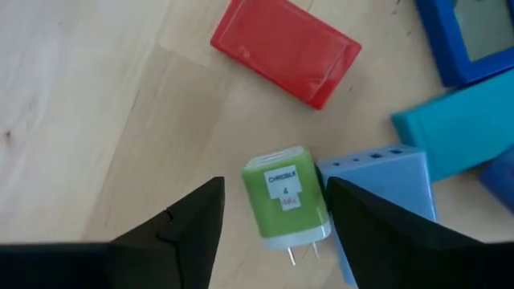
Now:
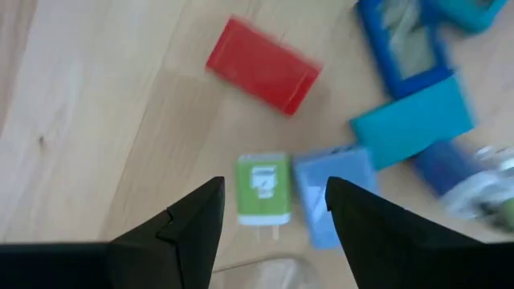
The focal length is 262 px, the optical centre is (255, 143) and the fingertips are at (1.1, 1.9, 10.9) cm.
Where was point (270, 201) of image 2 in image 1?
[298, 212]
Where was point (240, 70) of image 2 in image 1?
[254, 48]
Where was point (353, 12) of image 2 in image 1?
out of view
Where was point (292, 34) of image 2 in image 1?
[321, 8]
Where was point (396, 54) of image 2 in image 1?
[460, 29]
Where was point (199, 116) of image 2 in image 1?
[201, 108]
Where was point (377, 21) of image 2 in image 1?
out of view
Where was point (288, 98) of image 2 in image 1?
[316, 86]
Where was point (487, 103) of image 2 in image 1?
out of view
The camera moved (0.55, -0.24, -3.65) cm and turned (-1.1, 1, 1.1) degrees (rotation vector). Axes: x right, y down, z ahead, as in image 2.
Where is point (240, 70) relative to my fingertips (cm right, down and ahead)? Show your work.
Match in image 1: (254, 48)
Lens distortion: small
Corrected for the turn = (254, 48) rotated by (1.1, -1, -1.1) degrees = (248, 42)
Disparity in y = 42 − 70 = -28 px
Pixels from centre = 42 − 143 = -101 px
Depth = (focal length × move down − pixels from centre × move ahead) ÷ disparity = (262 × (-0.24) − (-101) × (-3.65)) ÷ (-28) = (-62.88 − 368.65) ÷ (-28) = -431.53 ÷ (-28) = 15.4 cm
Right of the camera = (x − centre x) × depth ÷ focal length = (240 − 255) × 15.4 ÷ 262 = -0.9 cm
Down from the camera = (y − centre y) × depth ÷ focal length = (70 − 143) × 15.4 ÷ 262 = -4.3 cm
Offset = (right, down, depth) − fingertips = (-0.9, -4.3, 15.4) − (1.1, 1.9, 10.9) = (-2.0, -6.2, 4.5) cm
Would the fingertips close on that exact spot? no
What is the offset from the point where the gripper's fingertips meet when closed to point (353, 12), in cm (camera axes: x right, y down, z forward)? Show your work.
Match in image 1: out of view, so can't triangulate
Depth ≈ 16.1 cm
Right of the camera ≈ 6.1 cm
Down from the camera ≈ -8.2 cm
Offset = (right, down, depth) − fingertips = (6.1, -8.2, 16.1) − (1.1, 1.9, 10.9) = (5.0, -10.1, 5.2) cm
Would the fingertips close on that exact spot? no
